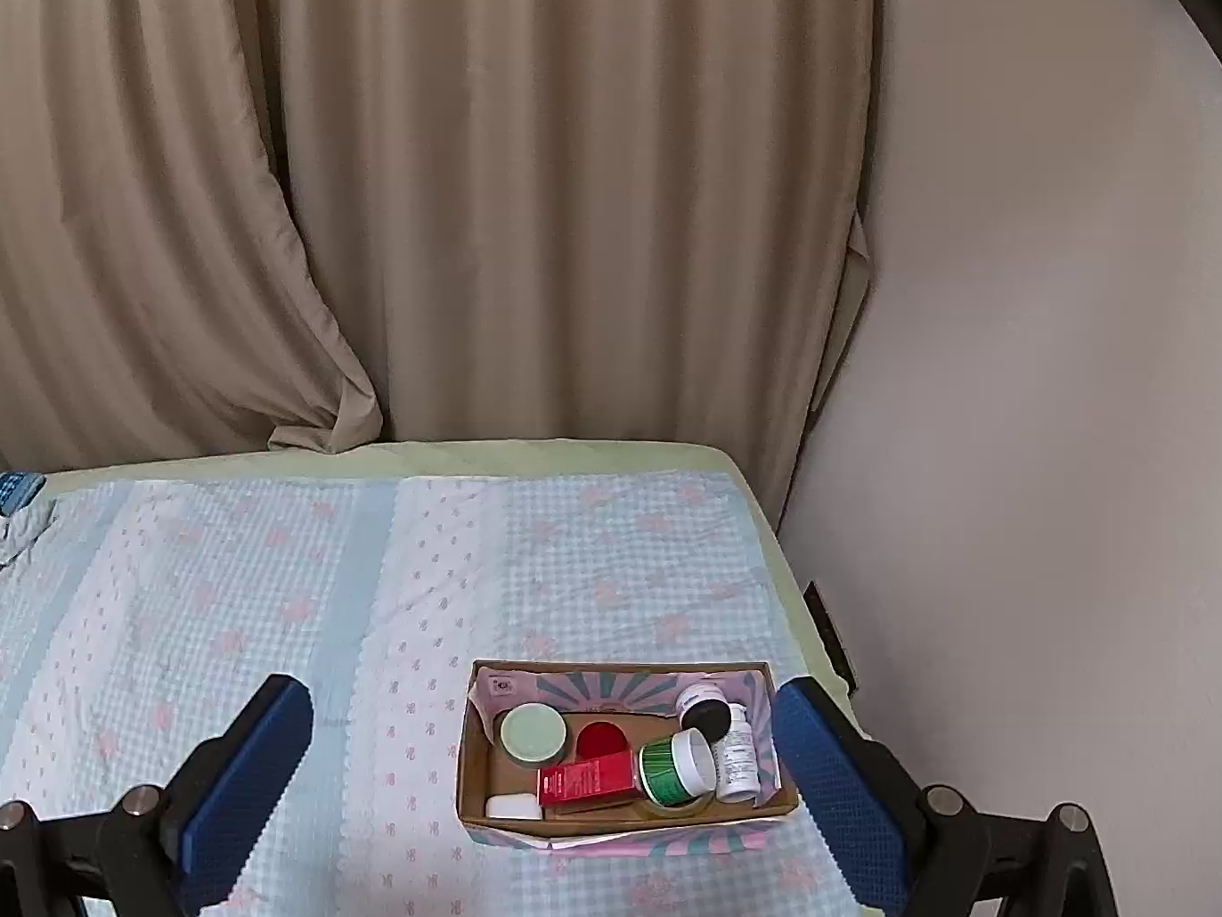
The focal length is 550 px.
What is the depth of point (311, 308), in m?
0.767
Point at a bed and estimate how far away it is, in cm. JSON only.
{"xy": [448, 541], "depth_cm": 79.3}
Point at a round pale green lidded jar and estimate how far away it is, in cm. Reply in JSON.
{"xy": [534, 734], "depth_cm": 53.5}
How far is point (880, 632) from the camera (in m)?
0.729
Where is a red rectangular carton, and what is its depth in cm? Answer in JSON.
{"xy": [588, 783], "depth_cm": 47.9}
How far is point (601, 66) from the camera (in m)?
0.601
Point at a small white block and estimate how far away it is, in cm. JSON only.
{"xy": [512, 806], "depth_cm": 50.5}
